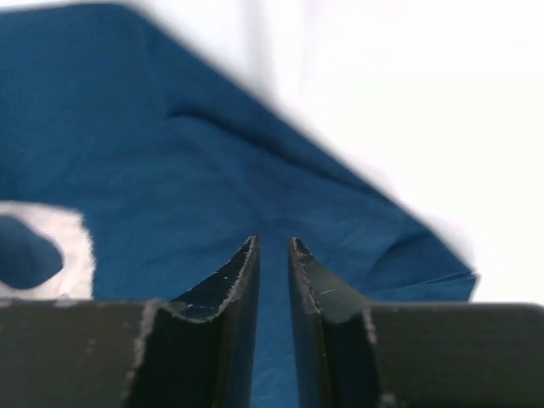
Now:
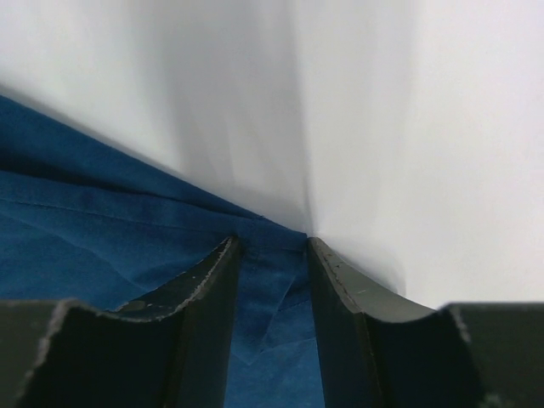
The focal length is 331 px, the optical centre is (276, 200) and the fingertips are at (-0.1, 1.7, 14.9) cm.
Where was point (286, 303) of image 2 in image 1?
[381, 260]
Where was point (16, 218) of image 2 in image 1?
[210, 161]
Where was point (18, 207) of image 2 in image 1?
[214, 154]
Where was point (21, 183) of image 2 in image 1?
[220, 136]
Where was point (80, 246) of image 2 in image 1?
[240, 190]
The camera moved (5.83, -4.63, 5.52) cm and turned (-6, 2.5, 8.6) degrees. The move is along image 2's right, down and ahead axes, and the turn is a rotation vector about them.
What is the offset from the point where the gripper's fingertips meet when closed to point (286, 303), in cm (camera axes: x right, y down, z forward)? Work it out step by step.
In image 1: (381, 260)
Lens distortion: small
Corrected for the turn = (381, 260) rotated by (6, -2.5, -8.6) degrees = (369, 209)
Disparity in y = 209 - 303 = -94 px
Pixels from centre = 209 - 200 = 9 px
Depth = (focal length × move down - pixels from centre × move ahead) / disparity = (331 × (-4.63) - 9 × 5.52) / (-94) = (-1532.53 - 49.68) / (-94) = -1582.21 / (-94) = 16.8 cm
Right of the camera = (x - centre x) × depth / focal length = (286 - 276) × 16.8 / 331 = 0.5 cm
Down from the camera = (y - centre y) × depth / focal length = (303 - 200) × 16.8 / 331 = 5.2 cm
Offset = (right, down, depth) - fingertips = (0.5, 5.2, 16.8) - (-0.1, 1.7, 14.9) = (0.6, 3.5, 1.9) cm
Between the fingers? no
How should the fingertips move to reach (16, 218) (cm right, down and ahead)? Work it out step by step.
In image 1: (210, 161)
Lens distortion: small
Corrected for the turn = (210, 161) rotated by (6, -2.5, -8.6) degrees = (186, 137)
Disparity in x = 186 - 16 = 170 px
Pixels from centre = 186 - 276 = -90 px
Depth = (focal length × move right - pixels from centre × move ahead) / disparity = (331 × 5.83 - (-90) × 5.52) / 170 = (1929.73 - (-496.8)) / 170 = 2426.53 / 170 = 14.3 cm
Right of the camera ≈ -11.5 cm
Down from the camera ≈ 0.8 cm
Offset = (right, down, depth) - fingertips = (-11.5, 0.8, 14.3) - (-0.1, 1.7, 14.9) = (-11.4, -0.9, -0.6) cm
Between the fingers? no
